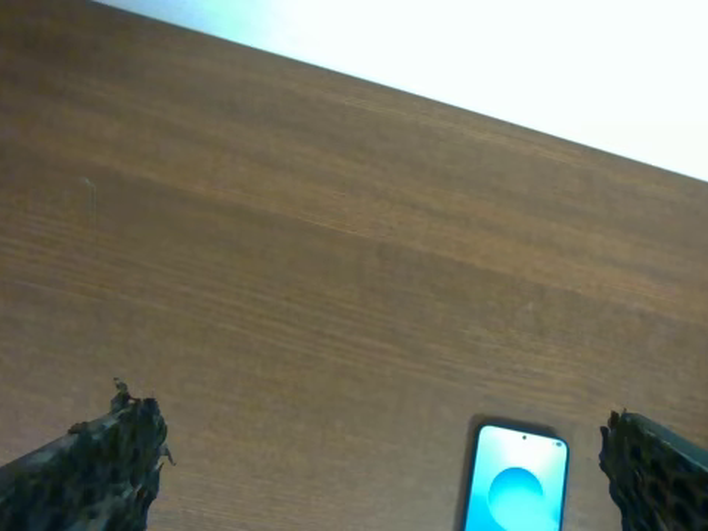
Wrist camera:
Need depth of the point at (398, 441) from the camera. No need to be exact. About 14 inches.
How far from the point at (398, 441) is the point at (37, 145)? No need to be exact. Approximately 15 inches.
How far is the point at (388, 317) from me, looking through this camera? No need to be exact. That's 15 inches.
